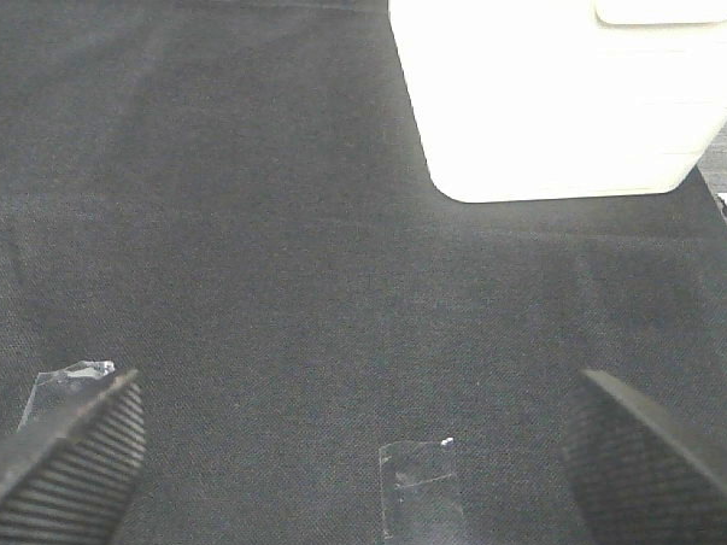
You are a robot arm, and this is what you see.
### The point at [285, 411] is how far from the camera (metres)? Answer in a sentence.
The distance from the camera to the point at [285, 411] is 0.357 meters.

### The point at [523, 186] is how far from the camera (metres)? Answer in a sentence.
The distance from the camera to the point at [523, 186] is 0.464 meters.

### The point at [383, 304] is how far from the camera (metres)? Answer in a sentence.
The distance from the camera to the point at [383, 304] is 0.413 meters.

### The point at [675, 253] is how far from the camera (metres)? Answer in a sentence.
The distance from the camera to the point at [675, 253] is 0.463 meters.

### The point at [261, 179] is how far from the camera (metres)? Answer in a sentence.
The distance from the camera to the point at [261, 179] is 0.486 meters.

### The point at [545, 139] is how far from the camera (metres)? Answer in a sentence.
The distance from the camera to the point at [545, 139] is 0.422 meters.

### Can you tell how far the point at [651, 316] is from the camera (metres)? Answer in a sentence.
Relative to the camera, the point at [651, 316] sits at a depth of 0.423 meters.

